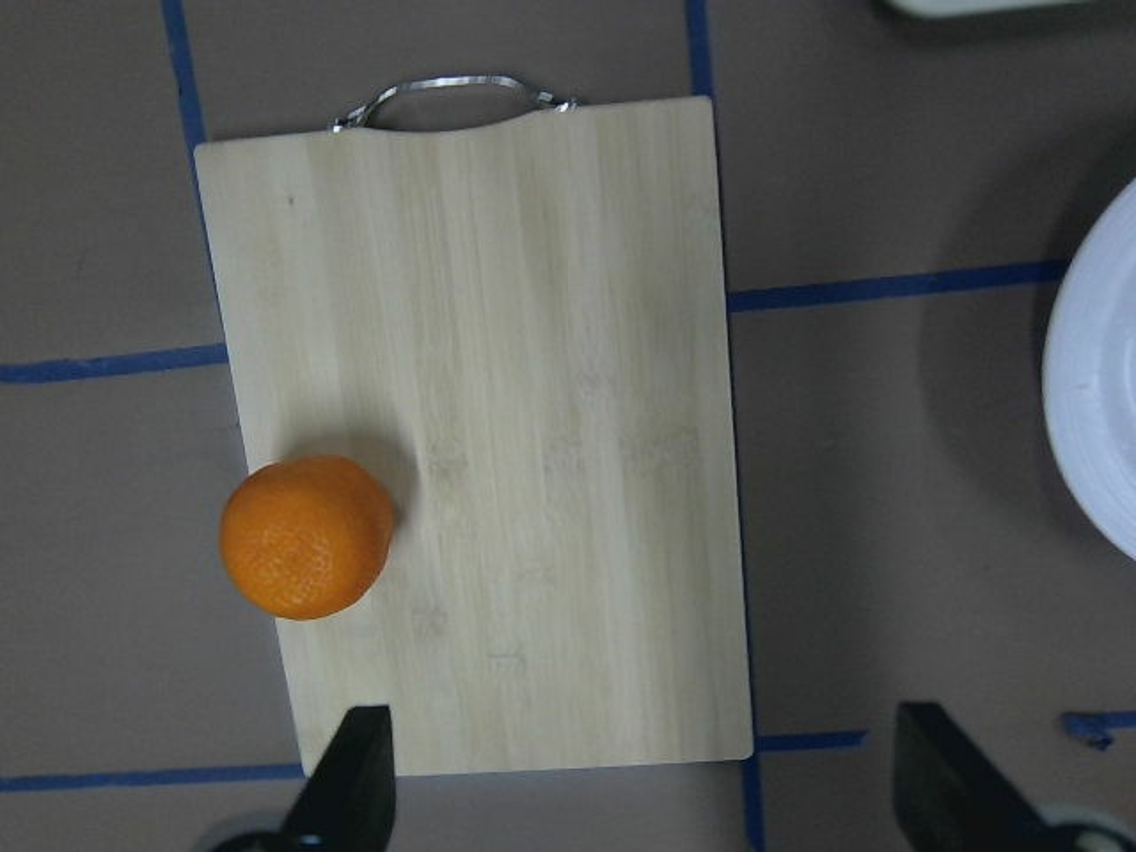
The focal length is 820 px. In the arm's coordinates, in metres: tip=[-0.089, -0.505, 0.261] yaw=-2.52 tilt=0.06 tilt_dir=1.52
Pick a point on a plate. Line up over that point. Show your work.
Plate: pixel (1090, 345)
Going straight down, the gripper lands at: (620, 462)
Offset right in the picture ≈ 0.210 m
Offset up in the picture ≈ 0.055 m
Picture right, in the arm's axes = (cos(yaw), sin(yaw)) = (cos(-2.52), sin(-2.52)) = (-0.813, -0.582)
Picture up, in the arm's axes = (-sin(yaw), cos(yaw)) = (0.582, -0.813)
Move = offset right × picture right + offset up × picture up = 0.210 × (-0.813, -0.582) + 0.055 × (0.582, -0.813) = (-0.139, -0.167) m
Target = tip + move = (-0.089, -0.505) + (-0.139, -0.167) = (-0.228, -0.672) m
Length of the move = √((-0.139)² + (-0.167)²) = 0.217 m
Lined up before the move (within 0.02 m)? 0.217 ≥ 0.02, so no
